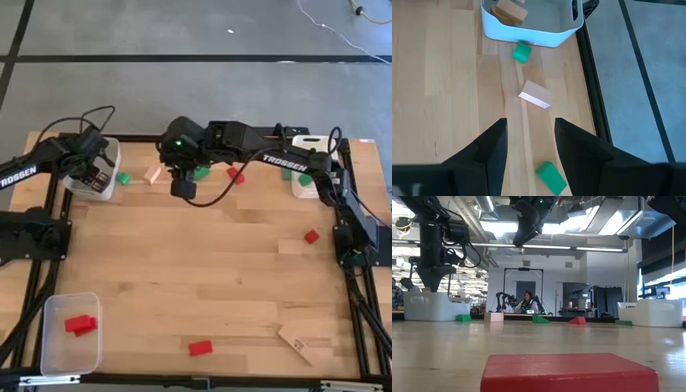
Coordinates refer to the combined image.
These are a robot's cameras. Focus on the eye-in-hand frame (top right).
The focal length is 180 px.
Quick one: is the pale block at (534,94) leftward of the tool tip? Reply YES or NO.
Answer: NO.
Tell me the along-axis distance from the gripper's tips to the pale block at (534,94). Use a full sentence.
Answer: For the fingertips to be even with the pale block at (534,94), the arm must advance 21.8 centimeters.
